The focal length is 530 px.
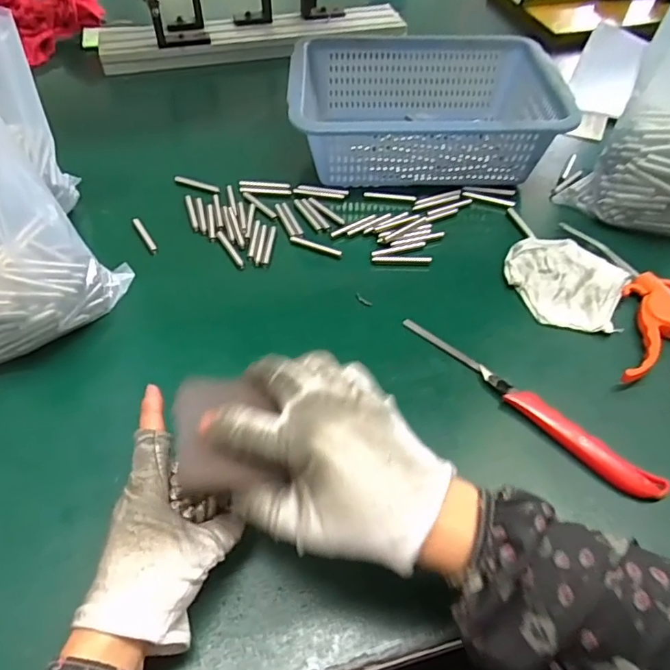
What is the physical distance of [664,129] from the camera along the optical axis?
1.699 ft

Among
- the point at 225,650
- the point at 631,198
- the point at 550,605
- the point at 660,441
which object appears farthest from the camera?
the point at 631,198

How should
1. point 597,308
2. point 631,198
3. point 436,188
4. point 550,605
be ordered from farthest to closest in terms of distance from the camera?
point 436,188 → point 631,198 → point 597,308 → point 550,605

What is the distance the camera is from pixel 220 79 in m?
0.869

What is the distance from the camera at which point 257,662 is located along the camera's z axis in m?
0.304

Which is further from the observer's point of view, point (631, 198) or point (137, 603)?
point (631, 198)

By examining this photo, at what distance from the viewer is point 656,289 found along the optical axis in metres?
0.485

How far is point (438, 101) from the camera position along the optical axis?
713 mm

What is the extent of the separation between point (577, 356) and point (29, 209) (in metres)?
0.459

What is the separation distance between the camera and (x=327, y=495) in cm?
26.8

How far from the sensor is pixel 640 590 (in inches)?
9.99

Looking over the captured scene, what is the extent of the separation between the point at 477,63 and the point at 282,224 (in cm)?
36.0

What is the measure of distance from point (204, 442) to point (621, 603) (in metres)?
0.227

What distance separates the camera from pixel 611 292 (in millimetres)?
499

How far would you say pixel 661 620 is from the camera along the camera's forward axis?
0.246 m

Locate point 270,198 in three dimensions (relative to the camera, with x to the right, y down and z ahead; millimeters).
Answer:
(-74, -156, 601)

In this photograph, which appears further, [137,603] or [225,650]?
[225,650]

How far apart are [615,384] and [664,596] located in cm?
21.8

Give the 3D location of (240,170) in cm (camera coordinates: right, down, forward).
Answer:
(-11.5, -20.1, 64.3)

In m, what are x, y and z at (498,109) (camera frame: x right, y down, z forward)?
(0.218, -0.301, 0.703)

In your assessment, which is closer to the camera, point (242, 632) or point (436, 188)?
point (242, 632)

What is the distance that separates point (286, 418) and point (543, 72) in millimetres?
536

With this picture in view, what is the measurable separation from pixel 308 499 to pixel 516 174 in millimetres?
482
